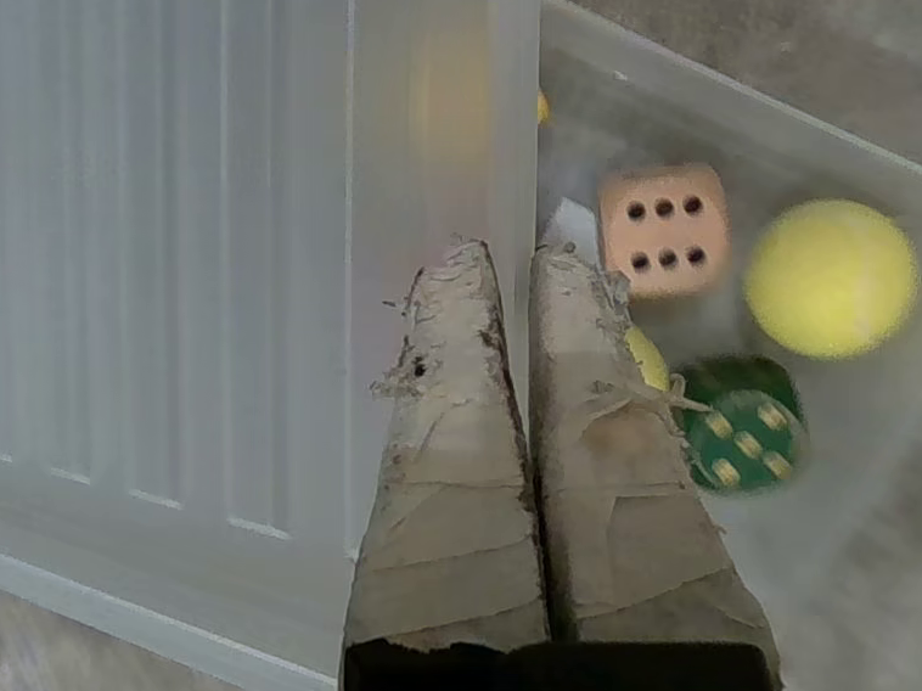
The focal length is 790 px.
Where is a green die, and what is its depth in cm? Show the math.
Location: (743, 425)
Edges: (730, 356), (747, 492)
Size in the image = √((747 − 730)² + (492 − 356)²) = 137 px
True size ≈ 6.1 cm
Distance = focal length × true size / size in the image = 790 × 6.1 / 137 = 35.2 cm
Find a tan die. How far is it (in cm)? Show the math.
Location: (665, 232)
Edges: (658, 167), (671, 297)
Size in the image = √((671 − 658)² + (297 − 167)²) = 131 px
True size ≈ 5.5 cm
Distance = focal length × true size / size in the image = 790 × 5.5 / 131 = 33.2 cm
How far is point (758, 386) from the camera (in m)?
0.346
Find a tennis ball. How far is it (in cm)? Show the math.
Location: (830, 277)
Edges: (755, 252), (912, 309)
Size in the image = √((912 − 755)² + (309 − 252)²) = 167 px
True size ≈ 6.8 cm
Distance = focal length × true size / size in the image = 790 × 6.8 / 167 = 32.2 cm
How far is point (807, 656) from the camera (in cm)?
41.5
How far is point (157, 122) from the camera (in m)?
0.196
